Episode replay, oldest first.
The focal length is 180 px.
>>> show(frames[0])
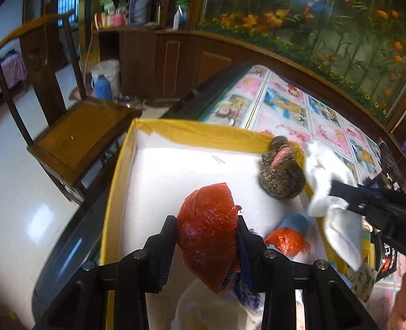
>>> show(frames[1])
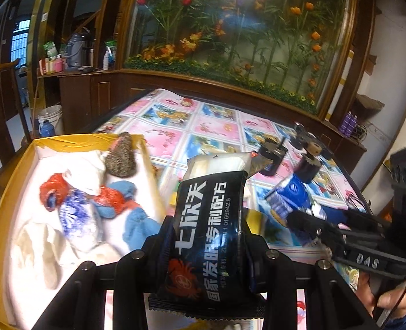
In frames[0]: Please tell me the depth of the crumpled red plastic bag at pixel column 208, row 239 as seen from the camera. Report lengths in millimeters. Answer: 101
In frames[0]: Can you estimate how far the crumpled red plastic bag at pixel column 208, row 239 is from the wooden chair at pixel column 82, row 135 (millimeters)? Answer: 701
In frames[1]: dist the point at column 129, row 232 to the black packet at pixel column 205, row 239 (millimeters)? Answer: 103
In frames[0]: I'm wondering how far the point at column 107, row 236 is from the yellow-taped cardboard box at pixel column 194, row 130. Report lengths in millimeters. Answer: 151
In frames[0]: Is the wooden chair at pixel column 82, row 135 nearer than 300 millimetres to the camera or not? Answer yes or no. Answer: no
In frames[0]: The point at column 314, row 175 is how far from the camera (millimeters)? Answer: 122
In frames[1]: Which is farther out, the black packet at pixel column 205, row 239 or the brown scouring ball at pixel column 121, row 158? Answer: brown scouring ball
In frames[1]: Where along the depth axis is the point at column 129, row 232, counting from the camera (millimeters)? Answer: 155
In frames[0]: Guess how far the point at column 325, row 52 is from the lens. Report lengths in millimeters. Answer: 850
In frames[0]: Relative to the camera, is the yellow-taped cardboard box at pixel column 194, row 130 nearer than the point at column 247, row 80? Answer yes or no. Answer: yes
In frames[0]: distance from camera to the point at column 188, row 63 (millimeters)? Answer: 1281
